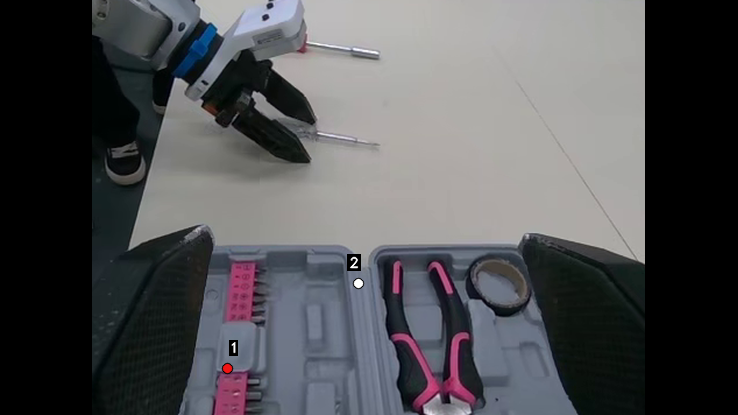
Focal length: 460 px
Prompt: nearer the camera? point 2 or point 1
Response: point 1

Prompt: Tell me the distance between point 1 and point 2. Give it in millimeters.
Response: 96 millimetres

